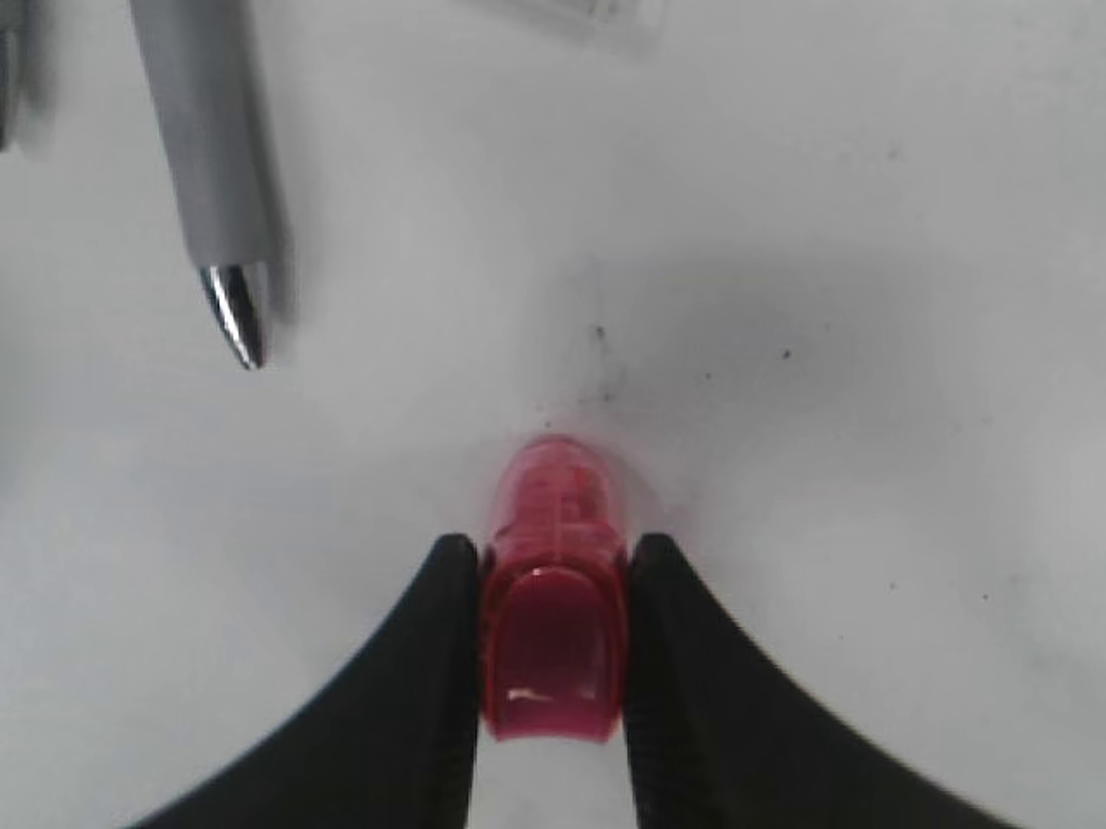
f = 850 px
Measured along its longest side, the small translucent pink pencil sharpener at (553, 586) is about 4.3 cm.
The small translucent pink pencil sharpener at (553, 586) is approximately 1.7 cm in width.
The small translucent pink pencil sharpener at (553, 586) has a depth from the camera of 10.2 cm.
